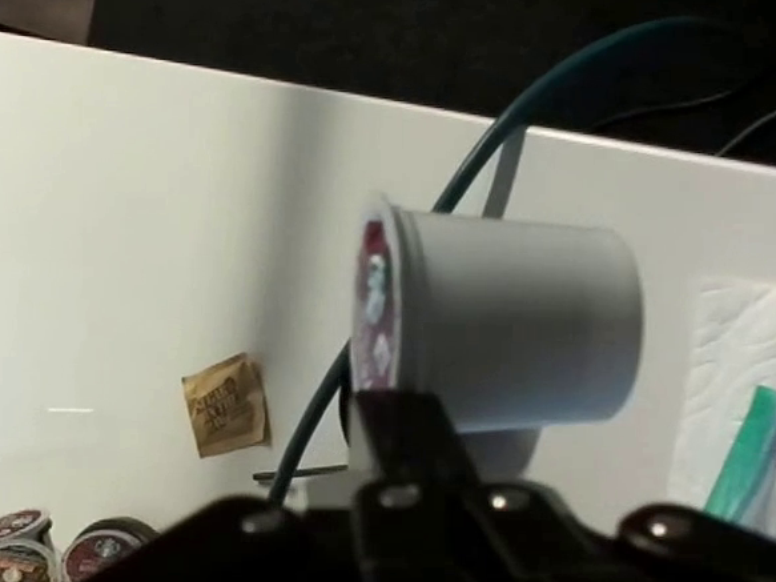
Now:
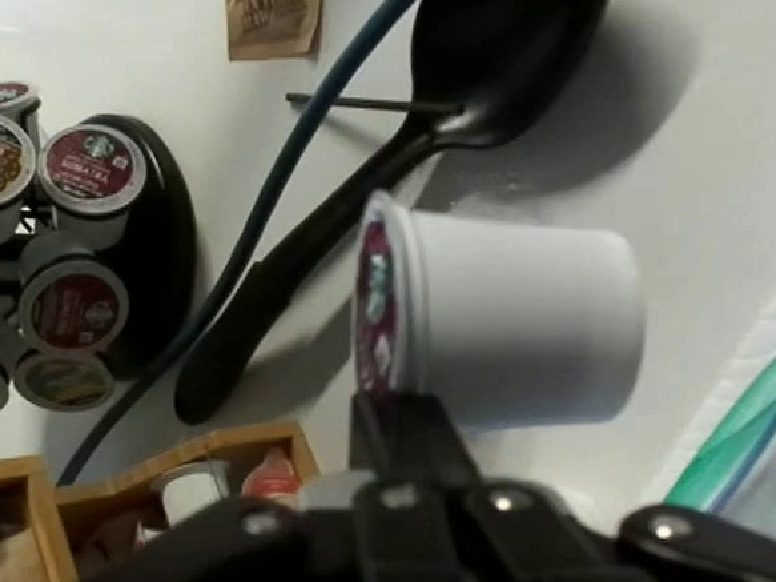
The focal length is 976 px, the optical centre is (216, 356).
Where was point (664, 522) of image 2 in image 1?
on the gripper
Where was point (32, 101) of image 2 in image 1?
[46, 522]
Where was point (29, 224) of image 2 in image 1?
out of view
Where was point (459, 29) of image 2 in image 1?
hidden
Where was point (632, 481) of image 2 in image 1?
out of view
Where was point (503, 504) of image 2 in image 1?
on the gripper
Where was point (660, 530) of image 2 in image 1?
on the gripper
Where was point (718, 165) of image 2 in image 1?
[583, 467]
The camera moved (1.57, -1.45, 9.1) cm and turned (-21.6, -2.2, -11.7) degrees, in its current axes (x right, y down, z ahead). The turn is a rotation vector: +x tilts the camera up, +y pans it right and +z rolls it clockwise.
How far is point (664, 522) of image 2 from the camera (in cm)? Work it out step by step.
In image 1: it moves with the camera, so can't triangulate
Depth by eye ~ 12.1 cm
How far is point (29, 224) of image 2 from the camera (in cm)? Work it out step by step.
In image 1: out of view, so can't triangulate
Depth by eye ~ 46.6 cm
